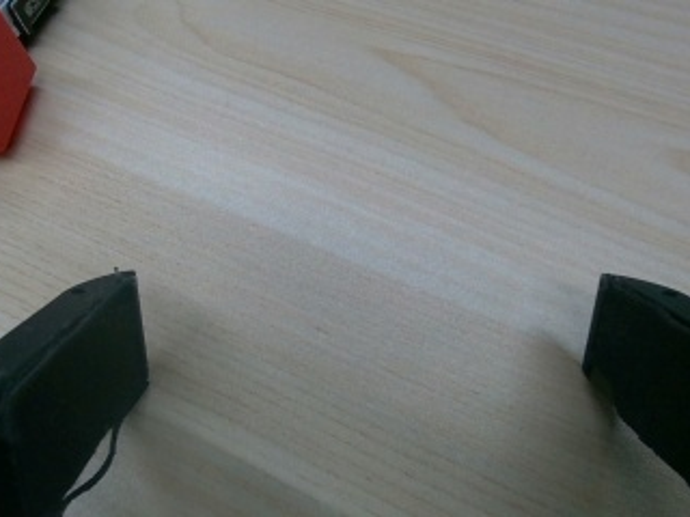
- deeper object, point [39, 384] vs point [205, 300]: point [205, 300]
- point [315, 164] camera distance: 12 centimetres
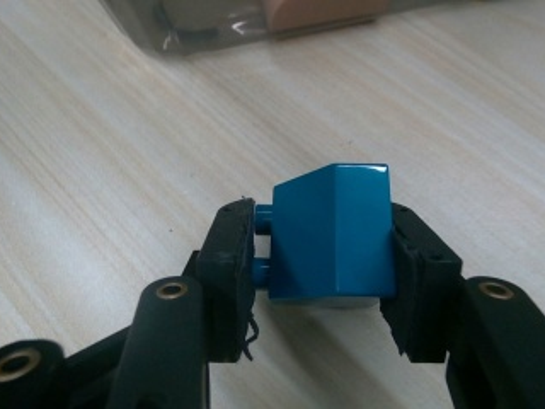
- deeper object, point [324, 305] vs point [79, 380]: point [324, 305]
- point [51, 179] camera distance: 14 centimetres
